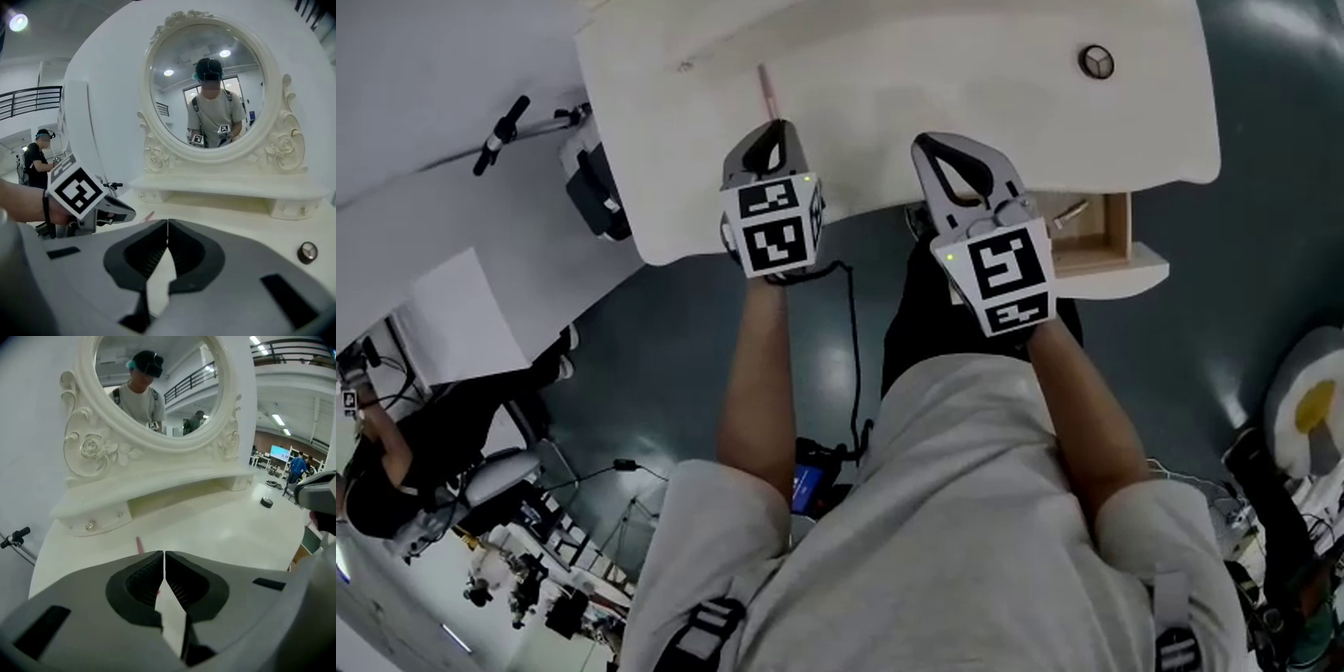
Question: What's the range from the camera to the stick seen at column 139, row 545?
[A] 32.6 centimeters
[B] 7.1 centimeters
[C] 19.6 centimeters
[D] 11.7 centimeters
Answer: [C] 19.6 centimeters

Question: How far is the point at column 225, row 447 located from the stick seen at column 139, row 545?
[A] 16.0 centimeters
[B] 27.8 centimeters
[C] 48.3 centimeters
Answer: [C] 48.3 centimeters

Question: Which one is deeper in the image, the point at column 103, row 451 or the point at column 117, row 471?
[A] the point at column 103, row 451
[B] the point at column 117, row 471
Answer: [B] the point at column 117, row 471

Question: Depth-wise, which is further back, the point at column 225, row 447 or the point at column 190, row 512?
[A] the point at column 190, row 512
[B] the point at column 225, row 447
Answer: [B] the point at column 225, row 447

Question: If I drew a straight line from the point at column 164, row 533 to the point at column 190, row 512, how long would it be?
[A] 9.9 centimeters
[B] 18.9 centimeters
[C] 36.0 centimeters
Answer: [A] 9.9 centimeters

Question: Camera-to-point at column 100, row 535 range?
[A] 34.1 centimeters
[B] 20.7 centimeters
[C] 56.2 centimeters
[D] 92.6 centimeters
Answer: [B] 20.7 centimeters

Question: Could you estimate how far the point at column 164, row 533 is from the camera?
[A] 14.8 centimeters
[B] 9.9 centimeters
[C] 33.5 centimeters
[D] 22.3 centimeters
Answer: [D] 22.3 centimeters

